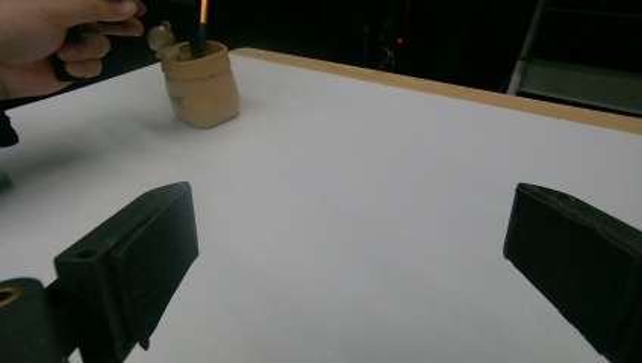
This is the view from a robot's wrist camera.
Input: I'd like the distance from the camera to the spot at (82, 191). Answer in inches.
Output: 11.2 in
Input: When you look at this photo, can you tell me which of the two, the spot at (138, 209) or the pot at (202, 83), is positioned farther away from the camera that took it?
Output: the pot at (202, 83)
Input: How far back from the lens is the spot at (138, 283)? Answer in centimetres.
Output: 6.5 cm
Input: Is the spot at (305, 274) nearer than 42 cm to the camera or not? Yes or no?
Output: yes
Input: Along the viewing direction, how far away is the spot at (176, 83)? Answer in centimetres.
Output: 34.3 cm
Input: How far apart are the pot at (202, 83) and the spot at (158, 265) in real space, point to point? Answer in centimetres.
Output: 30.4 cm
